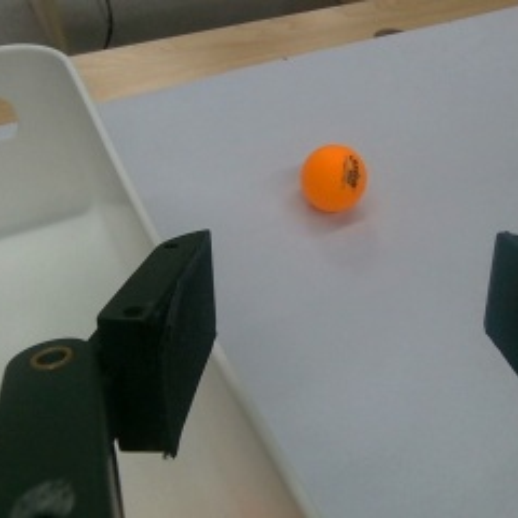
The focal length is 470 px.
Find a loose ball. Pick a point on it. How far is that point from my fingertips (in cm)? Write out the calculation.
Where the fingertips would meet: pixel (346, 267), depth ~ 11.2 cm
Loose ball: pixel (333, 180), depth ~ 26.9 cm
Ahead = object depth - fingertip depth = 26.9 - 11.2 = 15.7 cm
Right of the fingertips ~ 0.7 cm
Down from the fingertips ~ -4.7 cm
Distance = sqrt(ahead**2 + right**2 + down**2) = sqrt(15.7**2 + 0.7**2 + (-4.7)**2) = 16.4 cm
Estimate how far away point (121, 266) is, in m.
0.249
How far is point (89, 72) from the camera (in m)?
0.393
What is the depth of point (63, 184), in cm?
25.3
